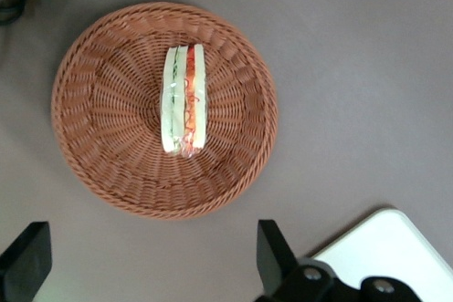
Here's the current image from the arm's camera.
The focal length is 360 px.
Side to side, the width of the round reddish-brown basket is about 290 millimetres.
